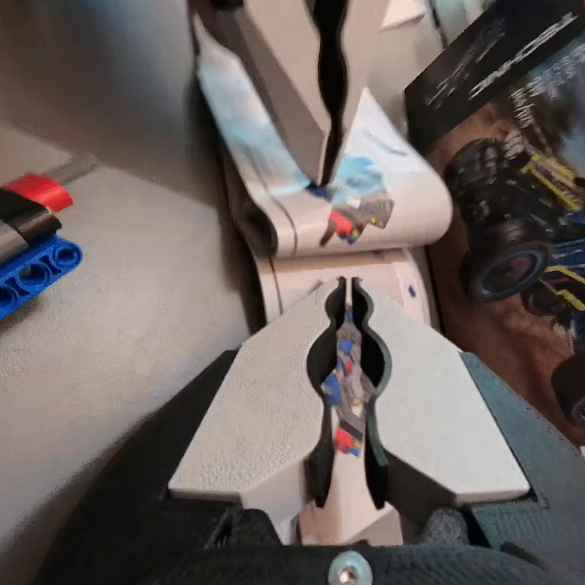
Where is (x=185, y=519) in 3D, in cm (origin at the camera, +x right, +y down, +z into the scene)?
(-1.6, 3.6, 6.1)

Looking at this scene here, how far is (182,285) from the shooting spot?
140 mm

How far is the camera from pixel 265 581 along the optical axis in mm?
48

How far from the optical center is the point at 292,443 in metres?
0.071

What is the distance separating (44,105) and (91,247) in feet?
0.157

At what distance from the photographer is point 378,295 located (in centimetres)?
11.5

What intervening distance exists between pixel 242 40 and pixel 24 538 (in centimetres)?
14.0

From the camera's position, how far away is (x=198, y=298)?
0.141 m

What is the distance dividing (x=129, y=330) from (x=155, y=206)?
46mm

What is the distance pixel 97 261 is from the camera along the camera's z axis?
0.128 meters

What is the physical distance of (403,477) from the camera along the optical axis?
0.211 feet

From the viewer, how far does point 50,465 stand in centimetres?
10.4

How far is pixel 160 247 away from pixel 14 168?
0.139ft

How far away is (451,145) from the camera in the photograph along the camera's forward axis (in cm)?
22.9

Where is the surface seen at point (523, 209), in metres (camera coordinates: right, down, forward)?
(0.121, -0.043, 0.183)

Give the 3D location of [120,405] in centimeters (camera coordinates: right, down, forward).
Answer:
(-4.9, 3.3, 11.7)
